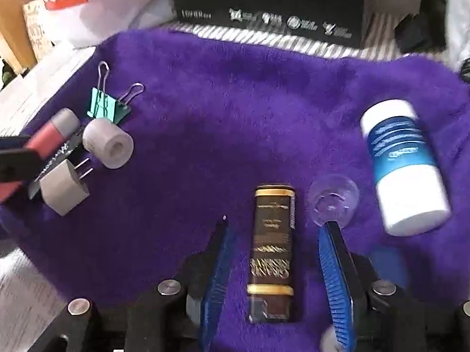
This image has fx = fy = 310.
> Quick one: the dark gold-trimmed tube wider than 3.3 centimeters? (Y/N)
N
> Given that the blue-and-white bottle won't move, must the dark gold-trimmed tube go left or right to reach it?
Right
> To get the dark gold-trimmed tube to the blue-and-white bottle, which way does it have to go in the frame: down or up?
Up
